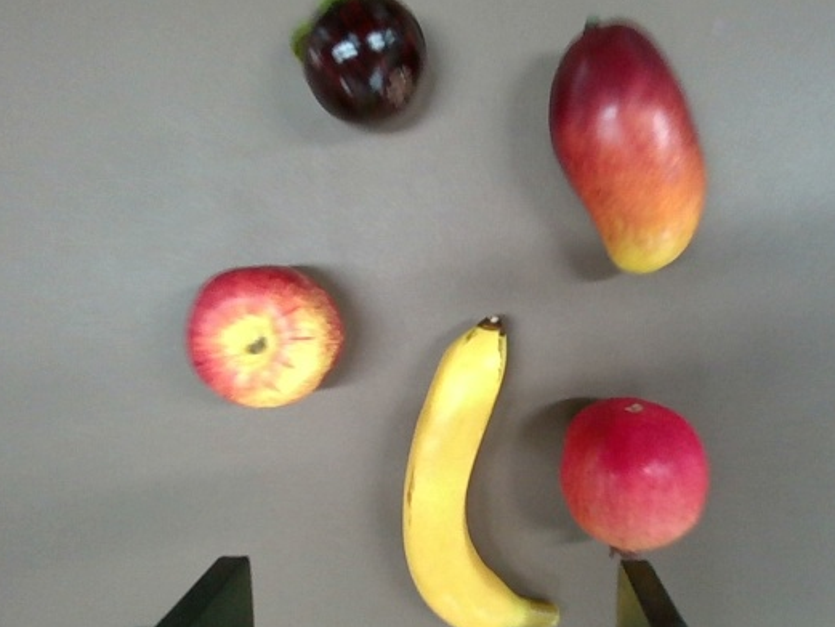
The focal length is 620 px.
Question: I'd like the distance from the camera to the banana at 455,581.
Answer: It's 34.6cm away.

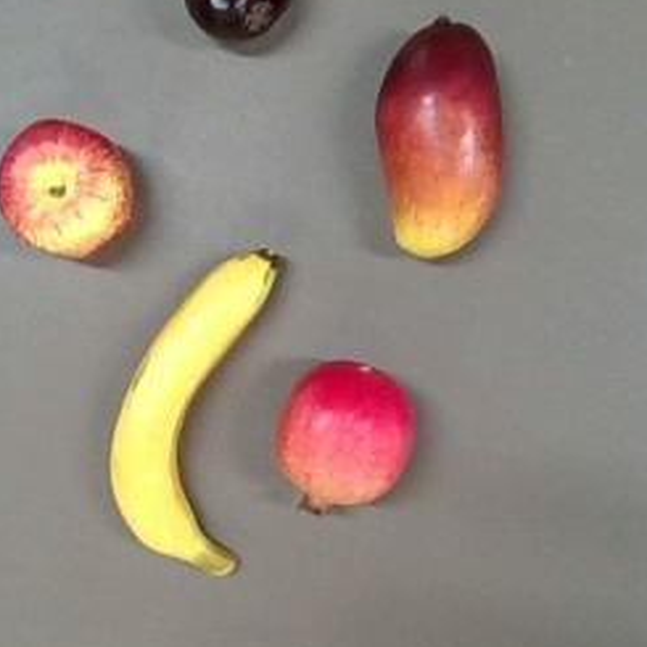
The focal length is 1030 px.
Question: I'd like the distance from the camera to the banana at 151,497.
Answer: It's 59.1cm away.

